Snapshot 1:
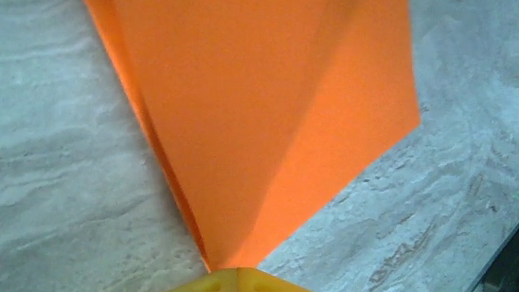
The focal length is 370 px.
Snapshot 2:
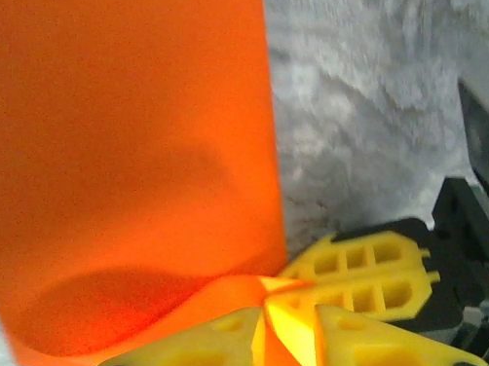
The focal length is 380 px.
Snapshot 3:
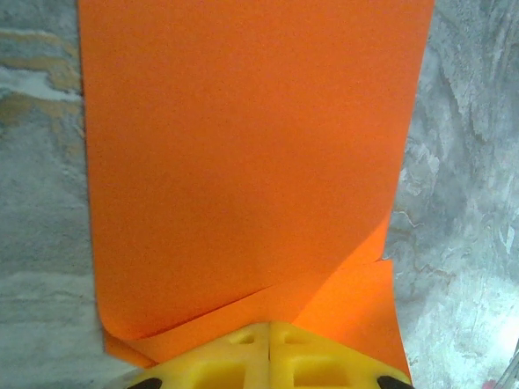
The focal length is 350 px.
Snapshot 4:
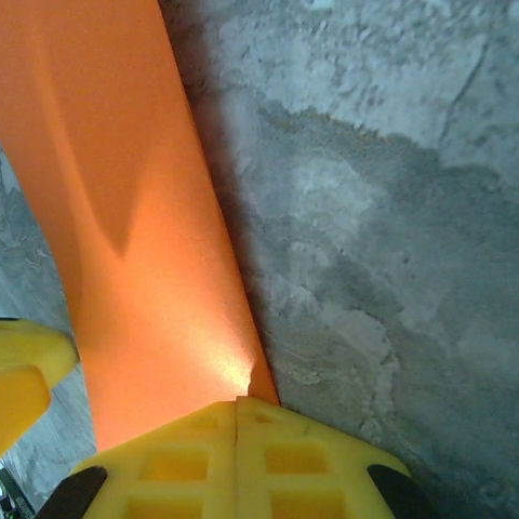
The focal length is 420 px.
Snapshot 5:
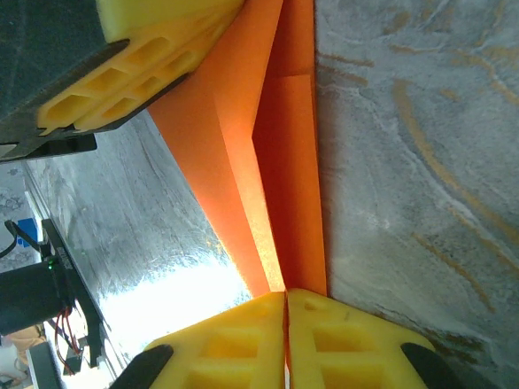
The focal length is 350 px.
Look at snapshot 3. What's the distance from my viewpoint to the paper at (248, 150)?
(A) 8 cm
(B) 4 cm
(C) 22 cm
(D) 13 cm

A

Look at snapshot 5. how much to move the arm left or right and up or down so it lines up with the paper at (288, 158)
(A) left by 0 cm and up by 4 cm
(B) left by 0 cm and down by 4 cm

A

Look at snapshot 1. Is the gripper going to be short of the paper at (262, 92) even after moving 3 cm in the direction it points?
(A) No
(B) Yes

A

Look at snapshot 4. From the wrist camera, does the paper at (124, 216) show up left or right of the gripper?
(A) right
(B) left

B

